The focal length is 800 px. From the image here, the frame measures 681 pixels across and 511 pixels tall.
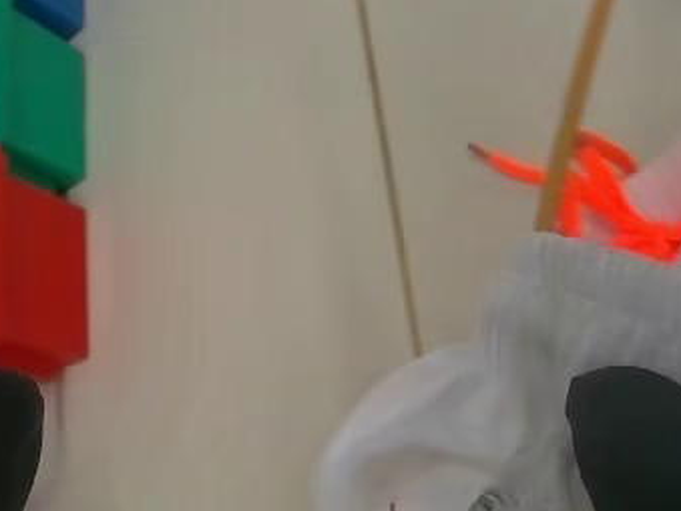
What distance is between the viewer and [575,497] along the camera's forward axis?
0.098m

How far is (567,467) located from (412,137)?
0.255 meters

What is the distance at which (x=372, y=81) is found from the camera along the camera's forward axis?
36.8 centimetres

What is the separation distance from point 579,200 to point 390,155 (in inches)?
3.61

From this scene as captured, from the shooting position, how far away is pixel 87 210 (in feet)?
1.586

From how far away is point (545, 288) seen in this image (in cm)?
12.3

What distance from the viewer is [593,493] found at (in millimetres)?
88

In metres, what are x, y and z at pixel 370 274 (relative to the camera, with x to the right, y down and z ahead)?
(0.012, 0.009, 0.336)

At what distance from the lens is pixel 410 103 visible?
35.1cm

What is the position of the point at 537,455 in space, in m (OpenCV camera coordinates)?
(0.026, 0.026, 0.106)

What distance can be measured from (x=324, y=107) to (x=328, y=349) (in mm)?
118

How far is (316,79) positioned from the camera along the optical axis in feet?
1.283

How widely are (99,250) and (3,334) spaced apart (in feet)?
0.301

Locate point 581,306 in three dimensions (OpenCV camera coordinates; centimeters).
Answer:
(3.3, 0.7, 11.5)

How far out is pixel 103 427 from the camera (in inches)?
16.33

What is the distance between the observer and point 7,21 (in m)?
0.476

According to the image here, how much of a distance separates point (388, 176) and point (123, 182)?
19.4cm
